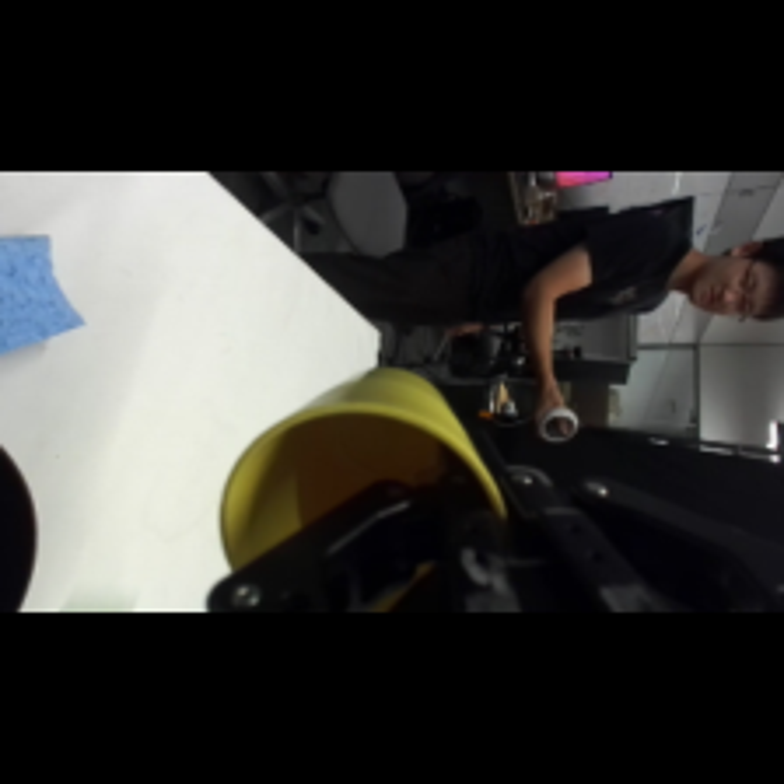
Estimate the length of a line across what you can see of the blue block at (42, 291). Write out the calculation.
Actual size ~ 6.0 cm
Edge pixels: (42, 236), (42, 341)
Apparent size = 341 - 236 = 105 px
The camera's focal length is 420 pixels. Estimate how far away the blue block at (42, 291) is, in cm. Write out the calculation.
Depth = focal length * actual size / apparent size = 420 * 6.0 / 105 = 24.0 cm
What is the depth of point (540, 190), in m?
2.343
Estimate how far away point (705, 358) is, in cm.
313.8
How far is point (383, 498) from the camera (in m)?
0.110
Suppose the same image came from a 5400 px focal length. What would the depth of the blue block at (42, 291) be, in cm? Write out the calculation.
Depth = focal length * actual size / apparent size = 5400 * 6.0 / 105 = 308.6 cm
